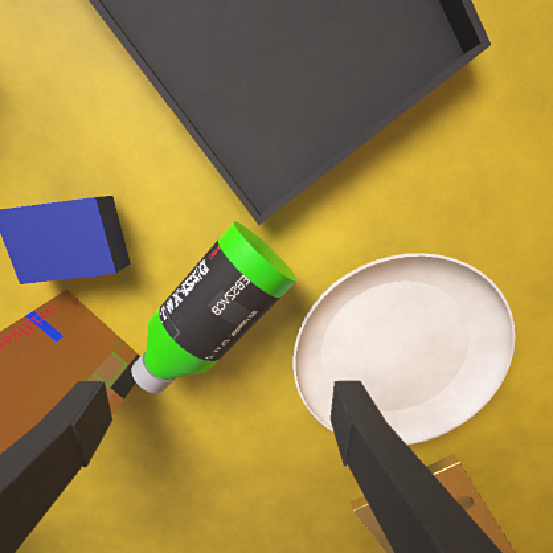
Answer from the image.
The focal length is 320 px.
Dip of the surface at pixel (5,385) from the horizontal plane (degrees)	77
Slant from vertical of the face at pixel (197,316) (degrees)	74
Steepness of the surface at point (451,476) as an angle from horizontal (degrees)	0
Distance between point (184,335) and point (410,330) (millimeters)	175
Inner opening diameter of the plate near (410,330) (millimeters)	163
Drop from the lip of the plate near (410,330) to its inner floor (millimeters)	14
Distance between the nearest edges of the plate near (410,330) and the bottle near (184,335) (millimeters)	26
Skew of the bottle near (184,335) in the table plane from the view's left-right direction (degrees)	47
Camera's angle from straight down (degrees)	17
